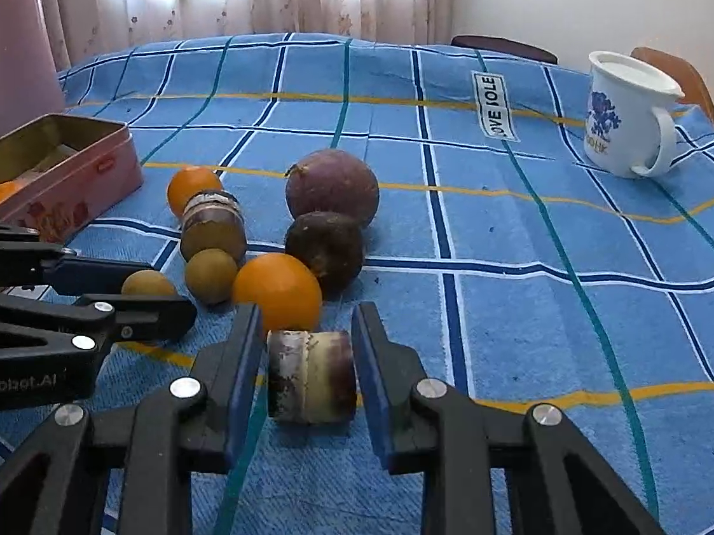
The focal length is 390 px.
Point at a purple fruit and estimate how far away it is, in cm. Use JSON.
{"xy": [325, 180], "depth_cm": 19.2}
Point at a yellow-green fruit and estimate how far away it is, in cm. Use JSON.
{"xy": [212, 269], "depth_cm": 17.4}
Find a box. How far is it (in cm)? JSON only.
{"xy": [60, 201], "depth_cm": 21.7}
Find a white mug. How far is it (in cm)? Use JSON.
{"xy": [629, 123], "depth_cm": 23.9}
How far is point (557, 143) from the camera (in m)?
0.319
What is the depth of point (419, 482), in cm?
10.2
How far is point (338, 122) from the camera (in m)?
0.356
